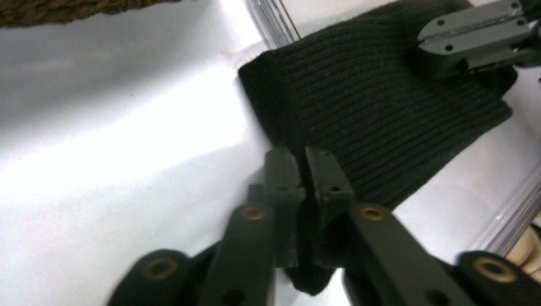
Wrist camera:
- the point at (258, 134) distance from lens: 11 centimeters
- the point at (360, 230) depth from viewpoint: 6 centimeters
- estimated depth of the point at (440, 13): 14 centimeters
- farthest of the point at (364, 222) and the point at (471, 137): The point at (471, 137)
